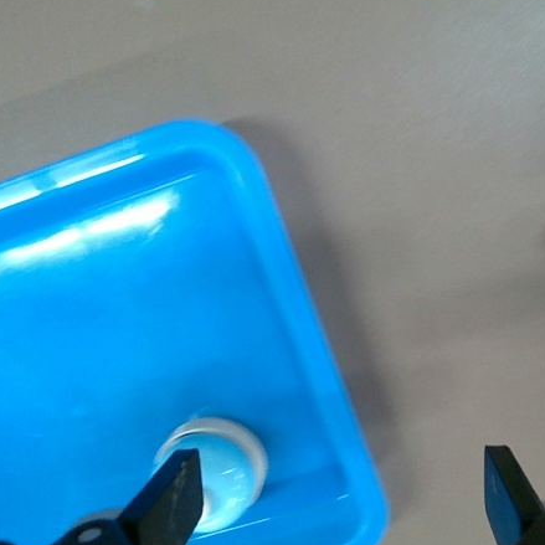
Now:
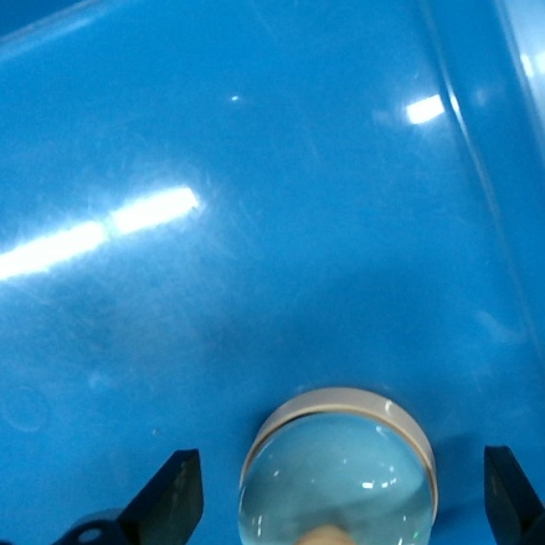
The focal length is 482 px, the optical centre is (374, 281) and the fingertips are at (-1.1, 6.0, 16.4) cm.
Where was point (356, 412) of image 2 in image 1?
[219, 432]
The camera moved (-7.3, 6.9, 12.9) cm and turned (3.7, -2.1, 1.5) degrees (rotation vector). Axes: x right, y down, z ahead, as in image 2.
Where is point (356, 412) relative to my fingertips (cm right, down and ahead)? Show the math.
In image 1: (219, 432)
Lens distortion: small
Without the rotation = (219, 432) rotated by (-3.7, 2.1, -1.5) degrees = (239, 469)
Parallax in x = 239 - 356 = -117 px
Pixels from centre = 239 - 374 = -135 px
Depth = (focal length × move right - pixels from centre × move ahead) / parallax = (482 × (-7.3) - (-135) × 12.9) / (-117) = (-3518.6 - (-1741.5)) / (-117) = -1777.1 / (-117) = 15.2 cm
Right of the camera = (x - centre x) × depth / focal length = (356 - 374) × 15.2 / 482 = -0.6 cm
Down from the camera = (y - centre y) × depth / focal length = (412 - 281) × 15.2 / 482 = 4.1 cm
From the fingertips = (right, down, depth) - fingertips = (-0.6, 4.1, 15.2) - (-1.1, 6.0, 16.4) = (0.5, -1.9, -1.2) cm
Is that point where the fingertips would close? no
